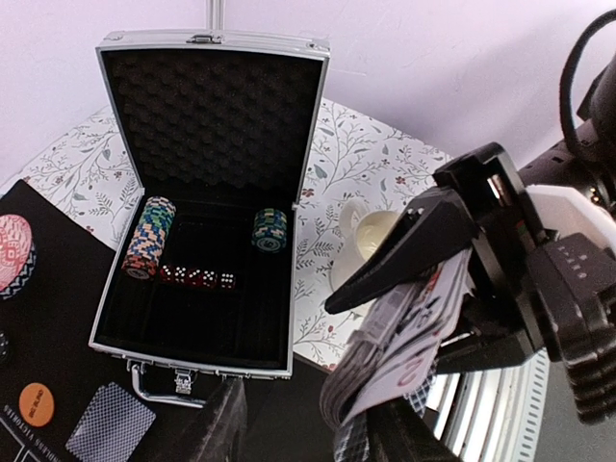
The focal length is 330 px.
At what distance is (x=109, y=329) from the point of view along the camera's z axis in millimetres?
281

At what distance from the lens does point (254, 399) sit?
0.951 ft

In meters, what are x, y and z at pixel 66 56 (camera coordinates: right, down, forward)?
(-0.405, -0.290, 0.403)

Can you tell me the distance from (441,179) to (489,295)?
0.065 m

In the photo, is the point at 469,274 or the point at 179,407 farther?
the point at 179,407

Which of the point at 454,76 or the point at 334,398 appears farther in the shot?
the point at 454,76

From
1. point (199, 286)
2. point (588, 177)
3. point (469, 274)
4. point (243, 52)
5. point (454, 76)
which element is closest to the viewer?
point (588, 177)

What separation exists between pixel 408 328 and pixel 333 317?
272 mm

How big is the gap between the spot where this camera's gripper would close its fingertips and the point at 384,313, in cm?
4.0

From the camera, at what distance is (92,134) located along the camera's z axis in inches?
19.06

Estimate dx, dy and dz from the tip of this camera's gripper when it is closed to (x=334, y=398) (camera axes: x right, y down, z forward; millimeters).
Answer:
(9, 3, 1)

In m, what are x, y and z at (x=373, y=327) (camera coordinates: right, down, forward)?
(0.023, 0.034, 0.107)

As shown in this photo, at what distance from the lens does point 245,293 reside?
13.63 inches

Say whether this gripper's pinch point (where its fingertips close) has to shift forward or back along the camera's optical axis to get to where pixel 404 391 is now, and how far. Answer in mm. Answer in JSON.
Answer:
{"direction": "back", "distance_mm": 26}

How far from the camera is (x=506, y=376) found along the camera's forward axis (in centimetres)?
33.3

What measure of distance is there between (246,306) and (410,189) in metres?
0.325

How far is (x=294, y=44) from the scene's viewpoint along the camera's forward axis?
239mm

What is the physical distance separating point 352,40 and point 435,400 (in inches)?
25.04

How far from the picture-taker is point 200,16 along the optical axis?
2.116 feet

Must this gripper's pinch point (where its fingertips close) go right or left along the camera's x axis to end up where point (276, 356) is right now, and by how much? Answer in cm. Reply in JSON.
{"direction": "left", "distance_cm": 2.8}

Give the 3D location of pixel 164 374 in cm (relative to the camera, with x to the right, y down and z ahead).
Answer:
(-14.2, 14.8, 28.5)

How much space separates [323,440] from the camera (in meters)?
0.273

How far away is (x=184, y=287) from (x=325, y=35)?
22.19 inches

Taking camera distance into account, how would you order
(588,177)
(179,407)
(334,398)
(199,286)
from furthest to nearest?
1. (199,286)
2. (179,407)
3. (588,177)
4. (334,398)

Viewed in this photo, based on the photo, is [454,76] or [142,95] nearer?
[142,95]

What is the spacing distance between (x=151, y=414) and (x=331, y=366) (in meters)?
0.191

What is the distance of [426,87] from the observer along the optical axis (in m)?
0.584
